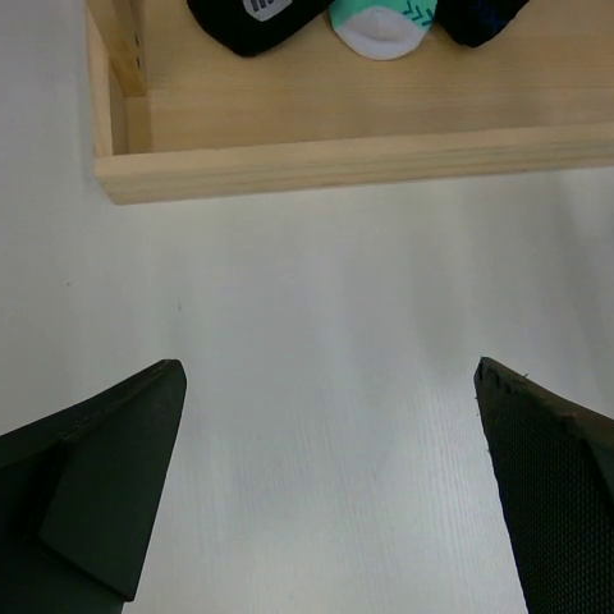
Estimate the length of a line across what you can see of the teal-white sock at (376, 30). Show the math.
Actual size ≈ 8.0 cm
Edge pixels: (335, 30), (427, 30)
Apparent size = 427 - 335 = 92 px
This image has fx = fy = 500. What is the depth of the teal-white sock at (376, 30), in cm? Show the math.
Distance from the camera = focal length * actual size / apparent size = 500 * 8.0 / 92 = 43.5 cm
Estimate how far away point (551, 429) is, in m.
0.097
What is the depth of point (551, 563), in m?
0.098
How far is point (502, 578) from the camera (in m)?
0.370
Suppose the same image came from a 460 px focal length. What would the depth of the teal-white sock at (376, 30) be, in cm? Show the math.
Distance from the camera = focal length * actual size / apparent size = 460 * 8.0 / 92 = 40.0 cm
